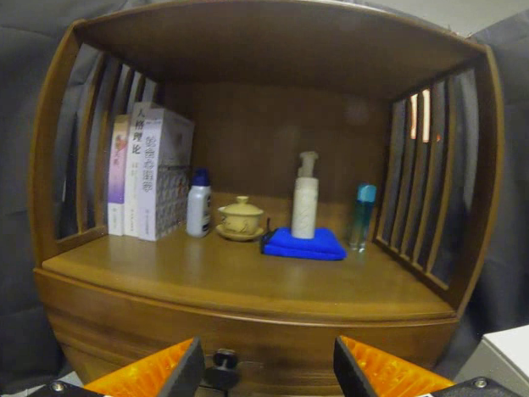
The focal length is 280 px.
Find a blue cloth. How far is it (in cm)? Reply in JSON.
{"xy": [318, 248], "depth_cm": 44.5}
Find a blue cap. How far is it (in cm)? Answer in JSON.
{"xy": [367, 191], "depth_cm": 48.8}
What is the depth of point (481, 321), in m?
0.803
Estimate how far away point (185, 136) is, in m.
0.507
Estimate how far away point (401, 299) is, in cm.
30.3
